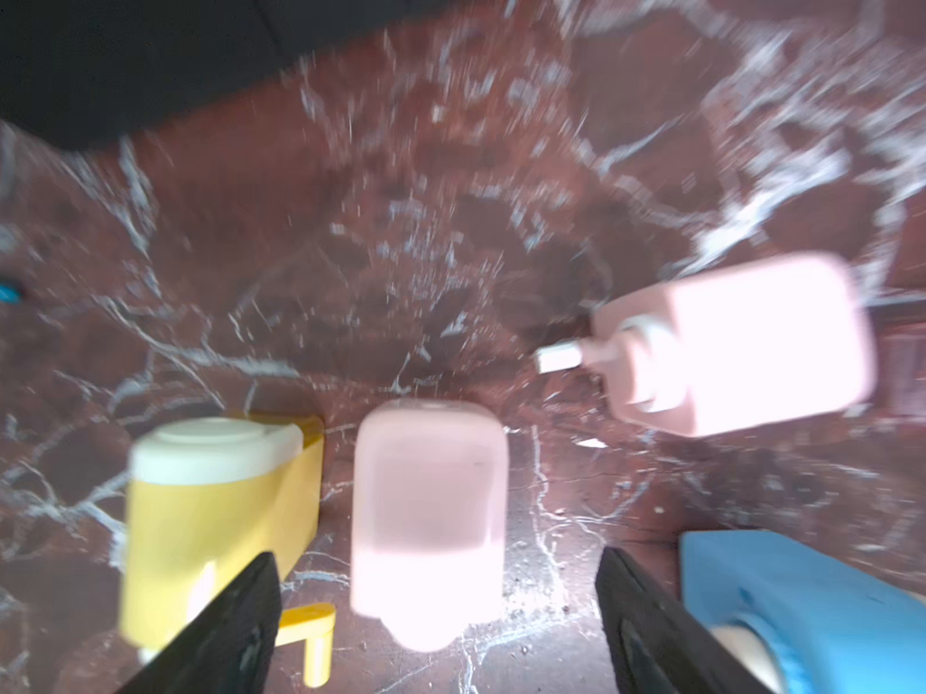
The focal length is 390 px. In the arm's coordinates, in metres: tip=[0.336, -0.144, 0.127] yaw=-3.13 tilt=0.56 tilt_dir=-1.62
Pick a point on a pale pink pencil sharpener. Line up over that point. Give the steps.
Pale pink pencil sharpener: at (430, 446)
Going straight down, the gripper lands at: (436, 517)
Gap right in the picture ≈ -0.002 m
Gap up in the picture ≈ 0.022 m
Picture right, in the arm's axes = (cos(yaw), sin(yaw)) = (cos(-3.13), sin(-3.13)) = (-1.000, -0.012)
Picture up, in the arm's axes = (-sin(yaw), cos(yaw)) = (0.012, -1.000)
Move = gap right · picture right + gap up · picture up = -0.002 · (-1.000, -0.012) + 0.022 · (0.012, -1.000) = (0.002, -0.022) m
Target = tip + move = (0.336, -0.144) + (0.002, -0.022) = (0.338, -0.166) m
Distance to move = √(0.002² + (-0.022)²) = 0.022 m
Already lined up (within 0.02 m)? 0.022 ≥ 0.02, so no
